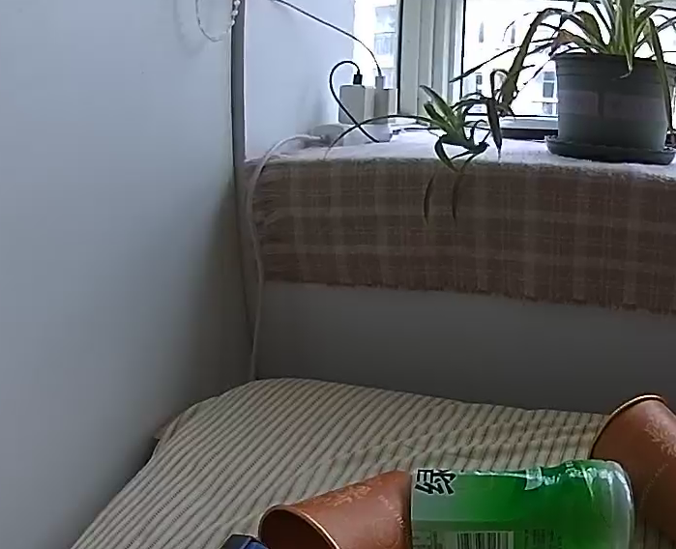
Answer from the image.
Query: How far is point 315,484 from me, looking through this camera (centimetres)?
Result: Maybe 39.3 cm.
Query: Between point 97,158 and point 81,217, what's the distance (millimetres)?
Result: 50 mm or so.
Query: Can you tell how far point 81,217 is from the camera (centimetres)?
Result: Around 45.6 cm.
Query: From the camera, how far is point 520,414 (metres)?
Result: That's 0.456 m.
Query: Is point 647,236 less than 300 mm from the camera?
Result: no
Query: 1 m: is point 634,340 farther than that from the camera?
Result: no
